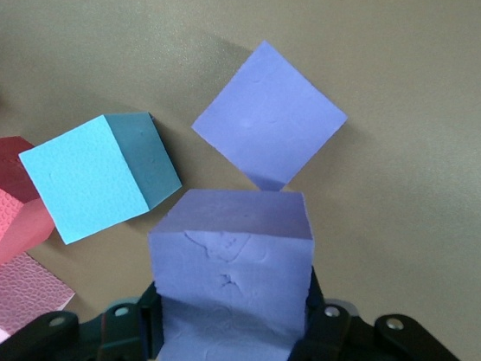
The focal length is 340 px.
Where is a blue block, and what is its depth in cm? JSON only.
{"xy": [105, 172], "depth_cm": 19.0}
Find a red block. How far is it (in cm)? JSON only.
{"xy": [16, 222], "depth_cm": 20.4}
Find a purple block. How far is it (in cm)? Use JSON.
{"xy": [232, 252], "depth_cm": 12.0}
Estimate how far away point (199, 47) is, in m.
0.23
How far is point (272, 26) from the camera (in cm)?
22.7
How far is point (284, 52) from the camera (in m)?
0.23
